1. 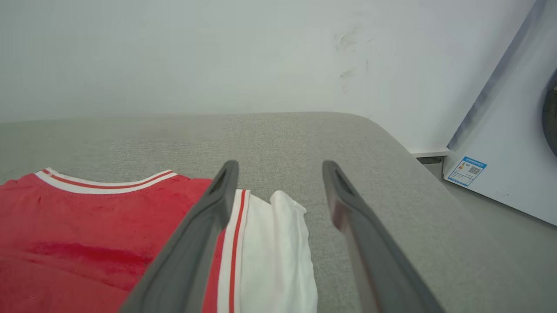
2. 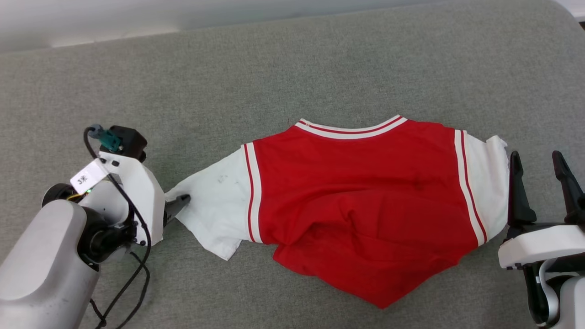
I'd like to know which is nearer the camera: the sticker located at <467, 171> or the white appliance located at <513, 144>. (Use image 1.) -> the white appliance
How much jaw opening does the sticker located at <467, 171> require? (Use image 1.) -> 0.106 metres
